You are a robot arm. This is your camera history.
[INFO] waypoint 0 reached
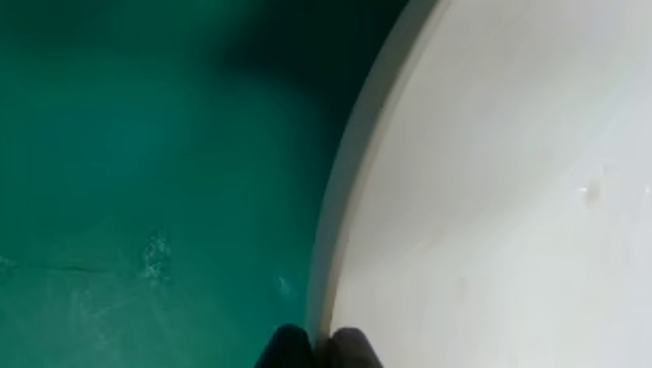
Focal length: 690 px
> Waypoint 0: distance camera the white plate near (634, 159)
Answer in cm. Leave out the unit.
14.4
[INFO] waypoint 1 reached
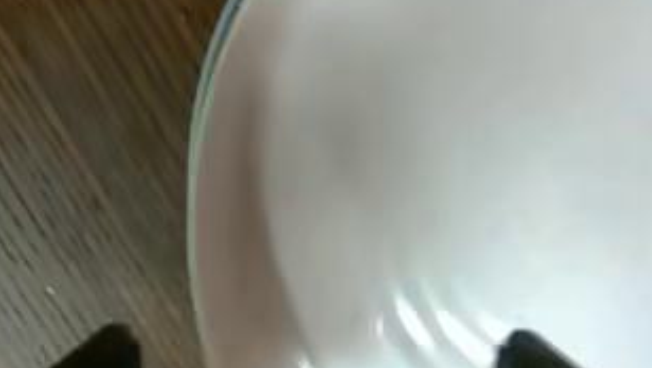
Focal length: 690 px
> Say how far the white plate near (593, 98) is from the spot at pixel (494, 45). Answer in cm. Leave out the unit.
3.1
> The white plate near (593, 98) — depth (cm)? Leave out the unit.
18.0
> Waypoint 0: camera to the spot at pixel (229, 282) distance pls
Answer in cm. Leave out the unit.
14.7
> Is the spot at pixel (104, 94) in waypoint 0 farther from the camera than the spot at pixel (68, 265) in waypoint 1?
no
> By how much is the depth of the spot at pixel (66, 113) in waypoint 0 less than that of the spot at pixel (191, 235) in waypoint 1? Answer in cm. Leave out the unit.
4.0
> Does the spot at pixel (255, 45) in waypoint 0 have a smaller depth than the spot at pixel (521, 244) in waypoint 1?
yes
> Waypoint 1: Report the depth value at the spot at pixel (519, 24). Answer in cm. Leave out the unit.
17.3
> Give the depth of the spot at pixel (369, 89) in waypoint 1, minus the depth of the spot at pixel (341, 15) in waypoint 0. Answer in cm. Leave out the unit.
4.1
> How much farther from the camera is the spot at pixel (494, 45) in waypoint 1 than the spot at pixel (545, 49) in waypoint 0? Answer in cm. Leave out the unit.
4.7
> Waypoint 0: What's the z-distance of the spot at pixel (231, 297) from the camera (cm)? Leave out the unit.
14.8
